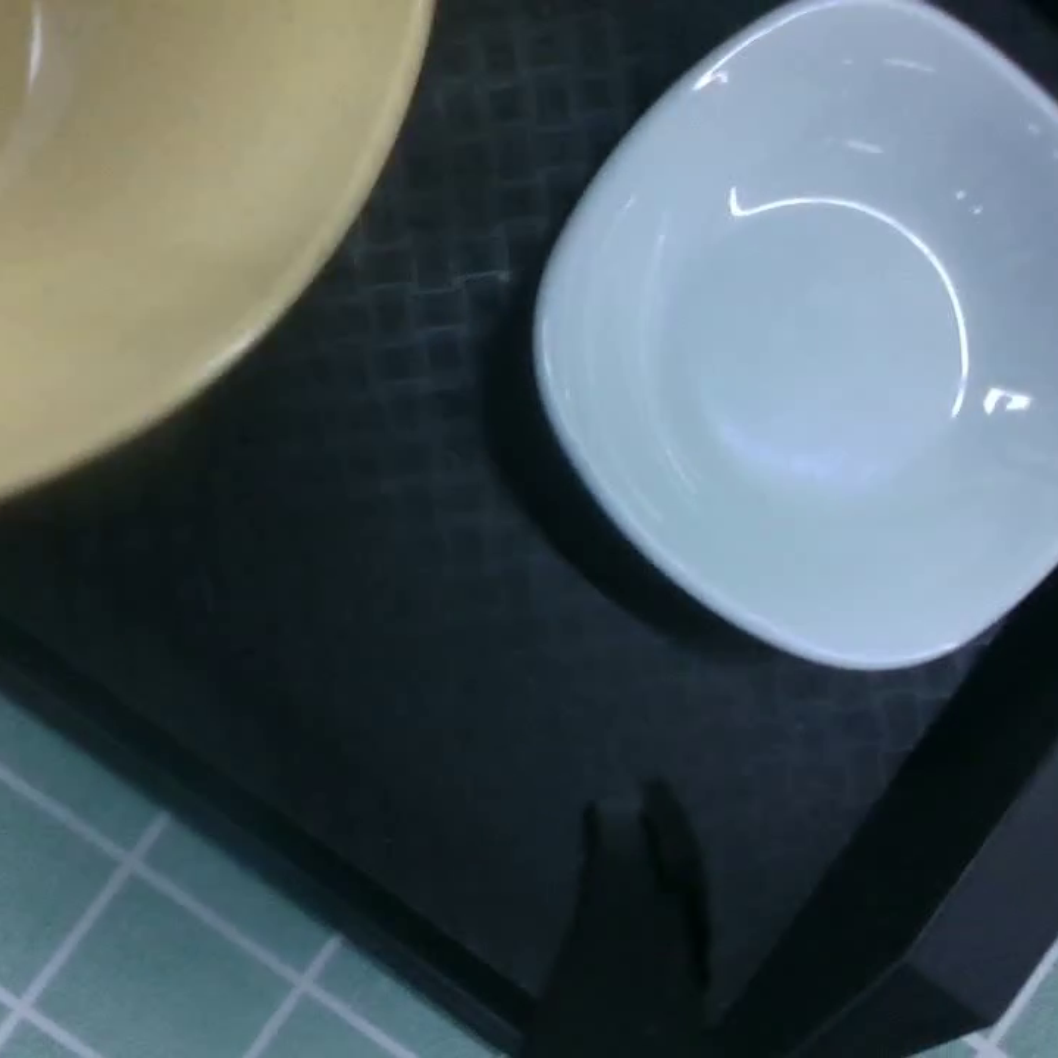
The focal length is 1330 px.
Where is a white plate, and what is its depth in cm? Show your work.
Pixel: (863, 321)
Opposite edges: (655, 561), (1057, 105)
Apparent size = sqrt((1057 - 655)^2 + (561 - 105)^2) = 608 px
Real size ≈ 13.3 cm
Depth = focal length * real size / apparent size = 1330 * 13.3 / 608 = 29.1 cm
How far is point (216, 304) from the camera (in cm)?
22.1
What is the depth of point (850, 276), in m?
0.31
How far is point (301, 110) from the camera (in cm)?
23.2
